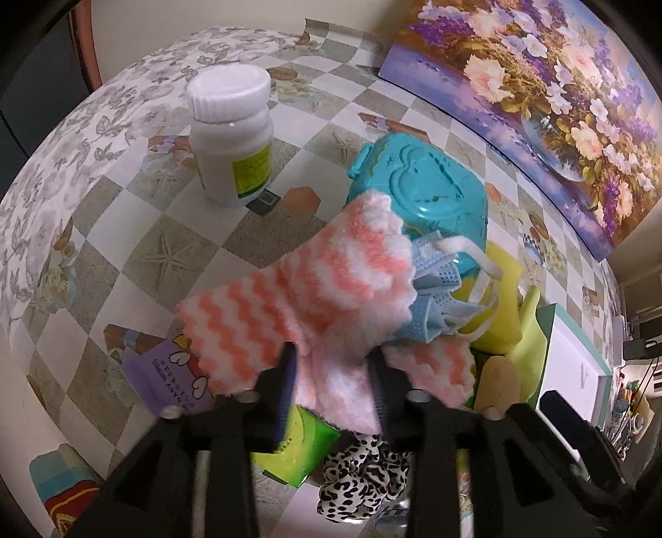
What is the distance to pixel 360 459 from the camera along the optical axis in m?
0.132

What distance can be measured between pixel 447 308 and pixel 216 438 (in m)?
0.107

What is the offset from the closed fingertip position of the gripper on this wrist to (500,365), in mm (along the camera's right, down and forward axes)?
(115, 20, 6)

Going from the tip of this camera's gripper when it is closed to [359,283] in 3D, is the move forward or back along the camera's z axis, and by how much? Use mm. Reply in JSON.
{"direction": "back", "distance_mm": 29}

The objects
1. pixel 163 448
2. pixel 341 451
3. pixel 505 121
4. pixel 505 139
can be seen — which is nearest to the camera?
pixel 163 448

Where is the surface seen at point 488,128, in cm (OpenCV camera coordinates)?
(25.5, -25.0, 29.0)

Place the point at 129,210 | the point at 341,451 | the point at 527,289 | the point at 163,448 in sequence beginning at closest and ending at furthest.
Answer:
the point at 163,448, the point at 341,451, the point at 129,210, the point at 527,289

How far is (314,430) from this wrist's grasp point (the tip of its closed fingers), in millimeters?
53

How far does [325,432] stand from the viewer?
0.135 meters

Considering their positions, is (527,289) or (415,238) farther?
(527,289)

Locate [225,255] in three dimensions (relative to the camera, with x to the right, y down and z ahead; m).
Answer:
(-0.078, -0.021, 0.177)

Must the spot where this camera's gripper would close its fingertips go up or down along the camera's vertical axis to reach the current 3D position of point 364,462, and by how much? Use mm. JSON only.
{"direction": "down", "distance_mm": 82}

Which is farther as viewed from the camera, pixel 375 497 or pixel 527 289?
pixel 527 289

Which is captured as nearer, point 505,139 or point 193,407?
point 193,407

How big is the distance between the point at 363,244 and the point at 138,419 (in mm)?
193

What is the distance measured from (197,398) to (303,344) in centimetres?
6.6

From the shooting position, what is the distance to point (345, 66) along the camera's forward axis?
0.302 meters

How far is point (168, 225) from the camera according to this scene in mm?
173

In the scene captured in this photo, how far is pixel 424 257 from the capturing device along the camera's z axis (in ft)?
0.317

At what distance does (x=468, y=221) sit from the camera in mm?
120

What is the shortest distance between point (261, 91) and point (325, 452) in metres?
0.213

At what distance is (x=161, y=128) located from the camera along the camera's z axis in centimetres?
20.1

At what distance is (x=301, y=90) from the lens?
255 mm

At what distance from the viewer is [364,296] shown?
10.3 centimetres

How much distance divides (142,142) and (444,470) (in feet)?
1.132

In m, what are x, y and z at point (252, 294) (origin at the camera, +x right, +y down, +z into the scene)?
(-0.041, 0.005, 0.128)

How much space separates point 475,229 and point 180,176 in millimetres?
237
